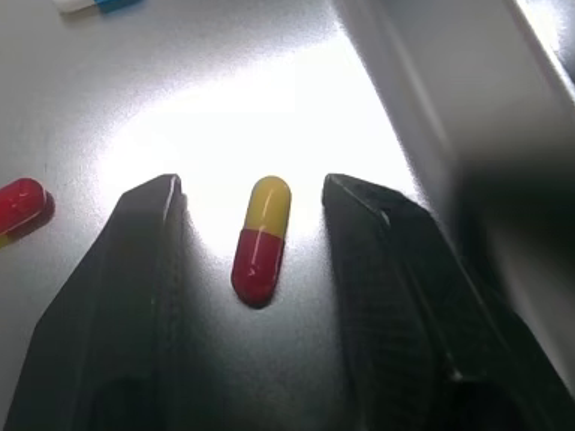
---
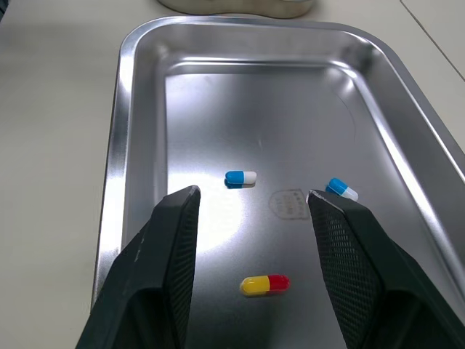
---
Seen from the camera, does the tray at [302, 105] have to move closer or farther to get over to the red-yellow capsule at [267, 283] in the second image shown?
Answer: Closer.
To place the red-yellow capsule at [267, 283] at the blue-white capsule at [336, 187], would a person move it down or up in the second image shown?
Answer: Up.
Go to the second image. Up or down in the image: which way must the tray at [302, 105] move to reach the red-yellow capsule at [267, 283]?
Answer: Down.
